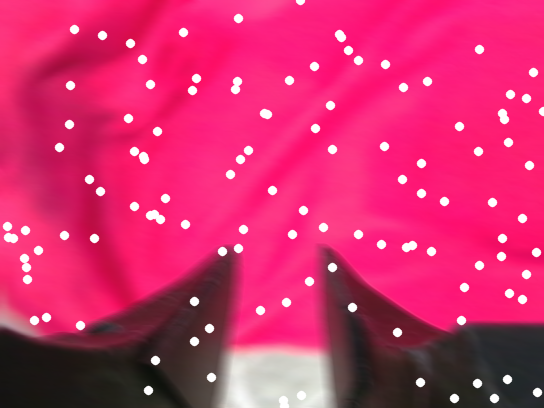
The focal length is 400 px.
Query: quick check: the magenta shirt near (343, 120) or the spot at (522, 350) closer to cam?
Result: the spot at (522, 350)
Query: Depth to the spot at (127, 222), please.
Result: ~0.314 m
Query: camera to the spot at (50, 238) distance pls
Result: ~0.353 m
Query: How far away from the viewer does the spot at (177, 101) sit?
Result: ~0.276 m
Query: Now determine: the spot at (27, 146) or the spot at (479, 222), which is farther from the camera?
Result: the spot at (27, 146)
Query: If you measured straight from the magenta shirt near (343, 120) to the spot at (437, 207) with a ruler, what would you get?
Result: ~0.074 m
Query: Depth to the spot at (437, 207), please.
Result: ~0.223 m
